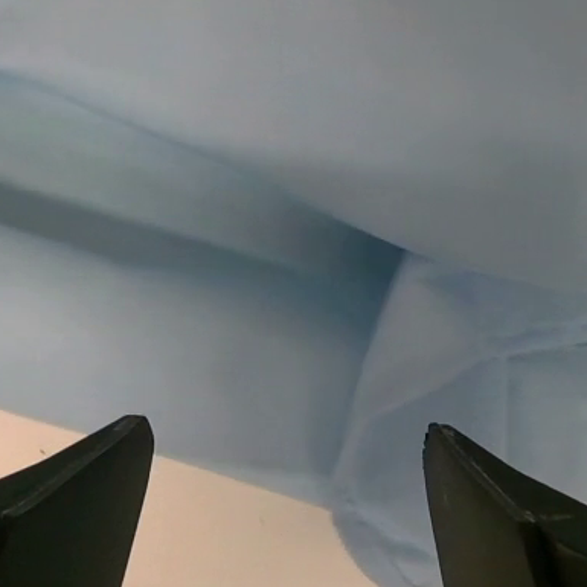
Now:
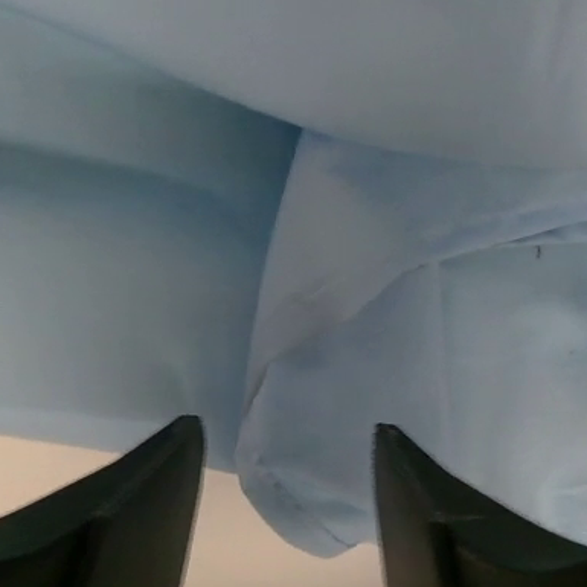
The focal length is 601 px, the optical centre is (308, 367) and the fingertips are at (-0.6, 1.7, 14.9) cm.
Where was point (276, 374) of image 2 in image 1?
[369, 431]
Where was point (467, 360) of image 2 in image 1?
[534, 444]
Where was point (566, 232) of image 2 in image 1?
out of view
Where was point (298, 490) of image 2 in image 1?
[377, 530]
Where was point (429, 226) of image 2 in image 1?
[504, 327]
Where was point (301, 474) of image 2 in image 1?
[381, 517]
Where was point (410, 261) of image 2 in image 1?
[487, 353]
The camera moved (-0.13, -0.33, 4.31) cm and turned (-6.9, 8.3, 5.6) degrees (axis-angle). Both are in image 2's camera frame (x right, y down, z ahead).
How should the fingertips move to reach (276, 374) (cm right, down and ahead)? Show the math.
Same point in image 1: (369, 431)
Lens distortion: too large to triangulate
Estimated depth ~ 15.1 cm
Right of the camera = (x - centre x) * depth / focal length = (276 - 308) * 15.1 / 601 = -0.8 cm
Down from the camera = (y - centre y) * depth / focal length = (374 - 367) * 15.1 / 601 = 0.2 cm
Offset = (right, down, depth) - fingertips = (-0.8, 0.2, 15.1) - (-0.6, 1.7, 14.9) = (-0.2, -1.5, 0.2) cm
If I closed now, would that point be between the fingertips? maybe
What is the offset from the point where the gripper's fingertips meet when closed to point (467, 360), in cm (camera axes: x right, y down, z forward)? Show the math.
Same point in image 1: (534, 444)
Lens distortion: small
With the camera's turn undone = (534, 444) rotated by (6.9, -8.3, -5.6) degrees = (441, 352)
Disparity in x = 441 - 467 = -26 px
Pixels from centre = 441 - 308 = 133 px
Depth = (focal length * move right - pixels from centre * move ahead) / disparity = (601 * (-0.13) - 133 * 4.31) / (-26) = (-78.13 - 573.23) / (-26) = -651.36 / (-26) = 25.1 cm
Right of the camera = (x - centre x) * depth / focal length = (467 - 308) * 25.1 / 601 = 6.6 cm
Down from the camera = (y - centre y) * depth / focal length = (360 - 367) * 25.1 / 601 = -0.3 cm
Offset = (right, down, depth) - fingertips = (6.6, -0.3, 25.1) - (-0.6, 1.7, 14.9) = (7.2, -2.0, 10.2) cm
If I closed now, would that point be between the fingertips? no
